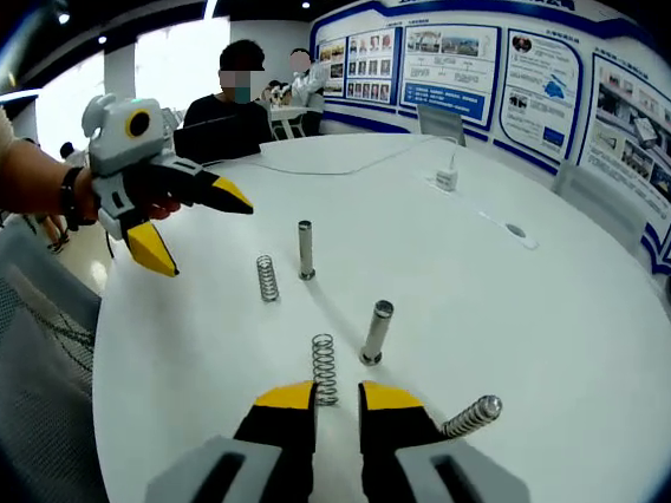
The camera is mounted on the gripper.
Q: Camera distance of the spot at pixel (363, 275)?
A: The camera is separated from the spot at pixel (363, 275) by 0.243 meters.
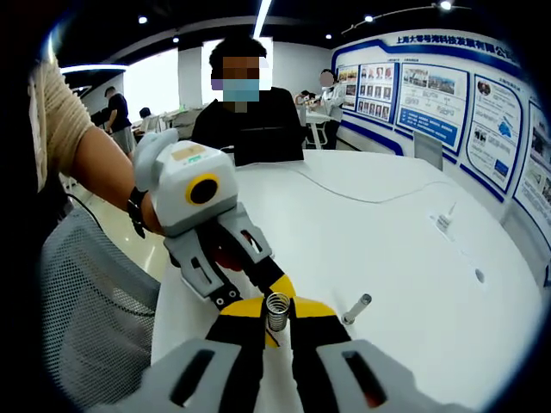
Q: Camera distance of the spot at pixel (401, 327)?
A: The camera is separated from the spot at pixel (401, 327) by 0.159 meters.
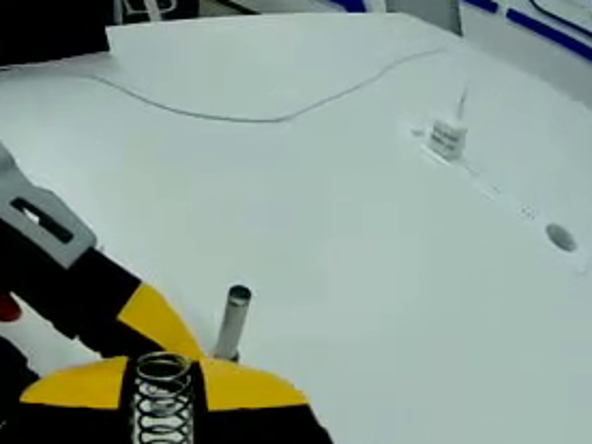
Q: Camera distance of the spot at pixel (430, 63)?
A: The camera is separated from the spot at pixel (430, 63) by 0.773 meters.
